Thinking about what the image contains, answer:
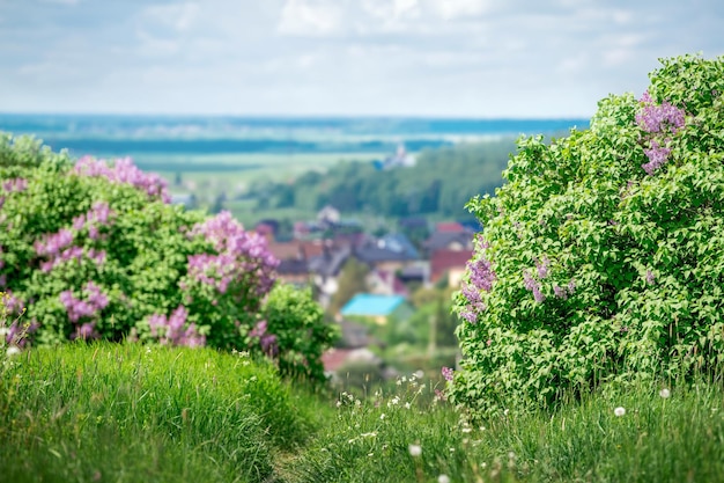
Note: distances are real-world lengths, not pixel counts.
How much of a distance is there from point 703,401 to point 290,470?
3716mm

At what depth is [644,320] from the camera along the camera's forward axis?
26.9 feet

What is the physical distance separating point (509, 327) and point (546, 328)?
415 mm

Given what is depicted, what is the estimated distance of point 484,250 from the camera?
372 inches

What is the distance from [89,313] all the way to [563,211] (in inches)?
280

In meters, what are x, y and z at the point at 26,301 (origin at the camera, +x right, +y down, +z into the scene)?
(-4.87, 0.87, 12.88)

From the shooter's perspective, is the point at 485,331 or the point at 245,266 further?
the point at 245,266

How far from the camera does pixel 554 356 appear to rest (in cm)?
858

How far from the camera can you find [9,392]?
20.4 feet

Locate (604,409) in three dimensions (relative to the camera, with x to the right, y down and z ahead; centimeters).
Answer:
(201, 139, 737)

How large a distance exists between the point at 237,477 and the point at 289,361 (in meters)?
7.28

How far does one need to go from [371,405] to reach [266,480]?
4.04ft

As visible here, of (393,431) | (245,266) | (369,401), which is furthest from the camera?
(245,266)

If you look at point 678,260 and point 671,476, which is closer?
point 671,476

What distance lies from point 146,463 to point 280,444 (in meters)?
4.27

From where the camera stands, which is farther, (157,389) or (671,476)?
(157,389)

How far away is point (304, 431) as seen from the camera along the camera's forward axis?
10461mm

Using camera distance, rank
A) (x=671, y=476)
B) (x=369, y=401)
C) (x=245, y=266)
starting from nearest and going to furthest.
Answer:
1. (x=671, y=476)
2. (x=369, y=401)
3. (x=245, y=266)

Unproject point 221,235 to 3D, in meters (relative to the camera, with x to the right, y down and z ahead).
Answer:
(-2.15, -0.09, 13.59)

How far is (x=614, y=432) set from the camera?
258 inches

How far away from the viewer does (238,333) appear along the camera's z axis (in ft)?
43.3

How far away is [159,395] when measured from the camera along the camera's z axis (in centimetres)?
750

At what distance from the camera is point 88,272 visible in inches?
510
